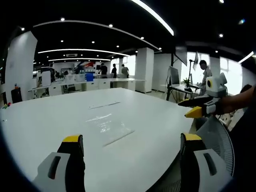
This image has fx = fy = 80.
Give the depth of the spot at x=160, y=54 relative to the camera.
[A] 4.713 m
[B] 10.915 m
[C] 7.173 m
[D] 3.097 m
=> [A]
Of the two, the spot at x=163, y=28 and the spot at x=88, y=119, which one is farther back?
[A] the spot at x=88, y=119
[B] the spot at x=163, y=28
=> [B]
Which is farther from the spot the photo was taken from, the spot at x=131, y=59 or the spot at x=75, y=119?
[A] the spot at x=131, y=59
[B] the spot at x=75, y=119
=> [A]
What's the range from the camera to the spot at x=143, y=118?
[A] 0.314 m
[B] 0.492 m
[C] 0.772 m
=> [B]
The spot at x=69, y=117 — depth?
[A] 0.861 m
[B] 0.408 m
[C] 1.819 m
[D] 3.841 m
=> [B]
